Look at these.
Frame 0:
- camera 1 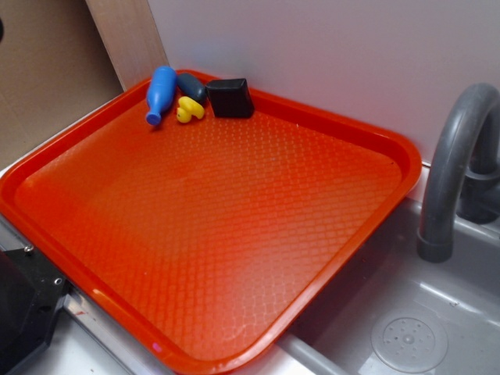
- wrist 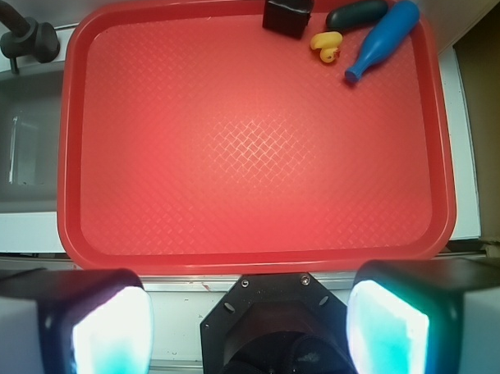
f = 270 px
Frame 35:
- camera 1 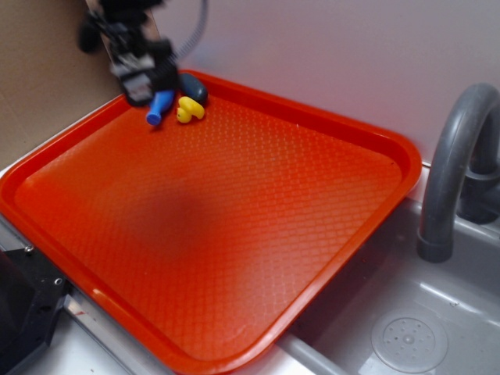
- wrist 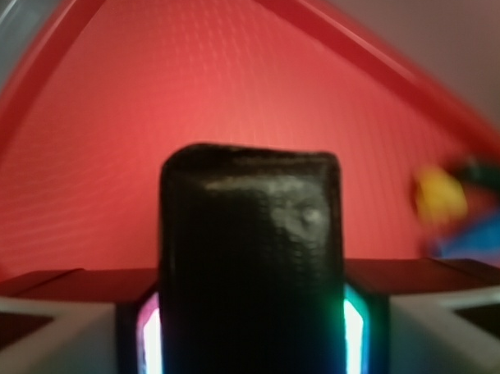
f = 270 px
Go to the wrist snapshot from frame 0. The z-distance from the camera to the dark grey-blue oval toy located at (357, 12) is 288 mm.
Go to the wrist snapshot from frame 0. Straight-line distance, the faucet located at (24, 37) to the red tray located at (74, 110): 112 mm.
